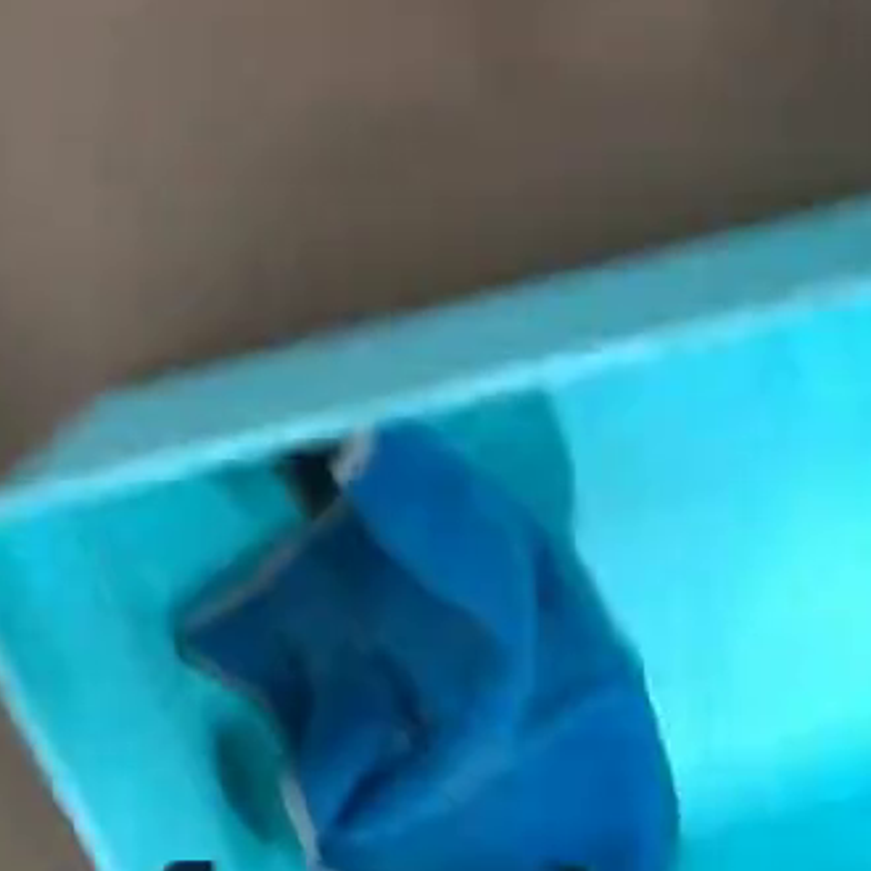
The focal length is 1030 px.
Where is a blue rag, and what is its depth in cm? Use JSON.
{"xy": [447, 682], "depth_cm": 29.7}
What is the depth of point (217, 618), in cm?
30.7
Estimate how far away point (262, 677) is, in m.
0.31
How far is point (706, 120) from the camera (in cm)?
28.3
